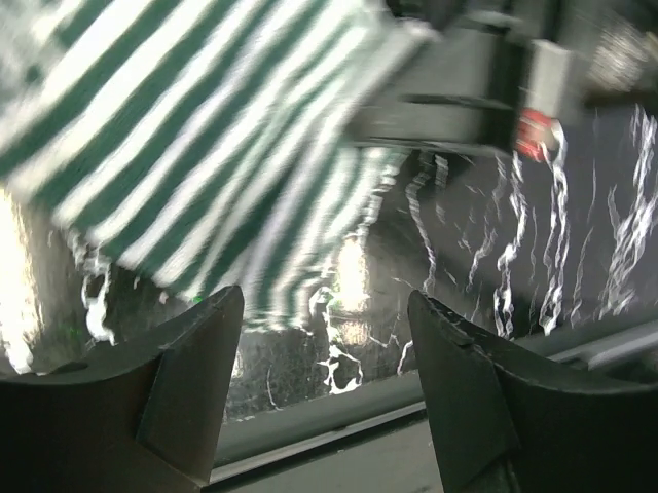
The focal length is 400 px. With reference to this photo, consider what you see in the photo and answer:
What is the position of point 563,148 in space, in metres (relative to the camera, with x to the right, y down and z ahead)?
(0.192, -0.084, 0.327)

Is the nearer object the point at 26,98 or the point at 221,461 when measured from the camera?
the point at 26,98

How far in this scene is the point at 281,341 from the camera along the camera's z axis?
0.787ft

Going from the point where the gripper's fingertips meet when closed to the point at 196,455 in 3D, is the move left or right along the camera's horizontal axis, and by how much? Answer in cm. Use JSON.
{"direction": "left", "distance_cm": 3.2}

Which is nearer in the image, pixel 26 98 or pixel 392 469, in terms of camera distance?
pixel 26 98

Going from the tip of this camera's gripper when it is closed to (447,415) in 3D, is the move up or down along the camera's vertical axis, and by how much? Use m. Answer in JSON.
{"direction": "down", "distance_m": 0.025}

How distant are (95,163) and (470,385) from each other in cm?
16.0

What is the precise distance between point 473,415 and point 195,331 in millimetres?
68

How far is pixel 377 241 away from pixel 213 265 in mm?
112

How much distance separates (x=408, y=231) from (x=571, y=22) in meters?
0.141

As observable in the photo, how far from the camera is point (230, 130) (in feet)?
0.598

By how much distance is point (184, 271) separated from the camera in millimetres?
183

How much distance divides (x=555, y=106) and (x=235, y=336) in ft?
0.566

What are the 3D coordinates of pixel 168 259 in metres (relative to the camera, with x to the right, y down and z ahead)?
(-0.072, 0.004, 0.178)

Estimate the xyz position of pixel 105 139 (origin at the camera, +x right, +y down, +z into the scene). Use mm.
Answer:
(-92, -46, 163)

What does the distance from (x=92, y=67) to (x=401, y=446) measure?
0.298m

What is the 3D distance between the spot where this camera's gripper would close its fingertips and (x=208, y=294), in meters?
0.072

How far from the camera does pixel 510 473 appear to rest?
71 millimetres

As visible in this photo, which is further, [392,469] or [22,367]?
[392,469]

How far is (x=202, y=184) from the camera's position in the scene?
0.592 ft

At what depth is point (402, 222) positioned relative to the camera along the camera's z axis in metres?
0.266

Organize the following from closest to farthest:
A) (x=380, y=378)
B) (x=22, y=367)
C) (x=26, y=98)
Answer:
(x=26, y=98) < (x=22, y=367) < (x=380, y=378)

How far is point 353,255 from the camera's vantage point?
0.253 meters

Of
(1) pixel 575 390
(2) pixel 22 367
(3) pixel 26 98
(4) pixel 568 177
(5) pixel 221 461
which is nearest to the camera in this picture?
(1) pixel 575 390

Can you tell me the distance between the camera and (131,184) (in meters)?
0.168

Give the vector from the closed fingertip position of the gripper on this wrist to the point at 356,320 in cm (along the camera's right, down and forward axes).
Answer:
(1.9, 2.7, 11.3)

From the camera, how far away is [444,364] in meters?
0.109
